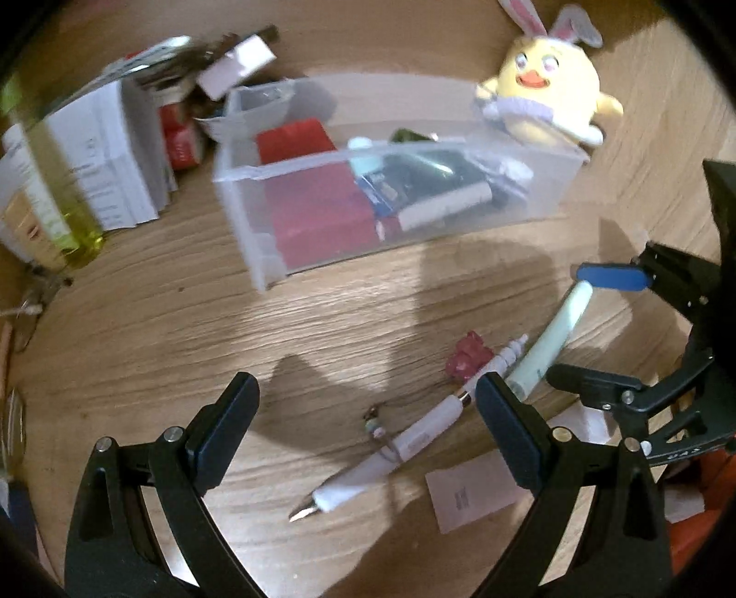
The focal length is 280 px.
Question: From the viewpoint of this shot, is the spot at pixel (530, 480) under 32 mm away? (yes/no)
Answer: no

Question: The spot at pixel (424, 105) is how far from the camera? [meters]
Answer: Looks like 0.240 m.

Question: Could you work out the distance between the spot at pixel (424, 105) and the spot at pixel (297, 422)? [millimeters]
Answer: About 297 mm, straight-line.

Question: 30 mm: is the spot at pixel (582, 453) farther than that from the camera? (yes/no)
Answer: yes

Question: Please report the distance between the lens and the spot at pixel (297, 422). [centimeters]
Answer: 11.8 cm, roughly.

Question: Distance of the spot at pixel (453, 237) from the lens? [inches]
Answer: Looks like 7.5 in.

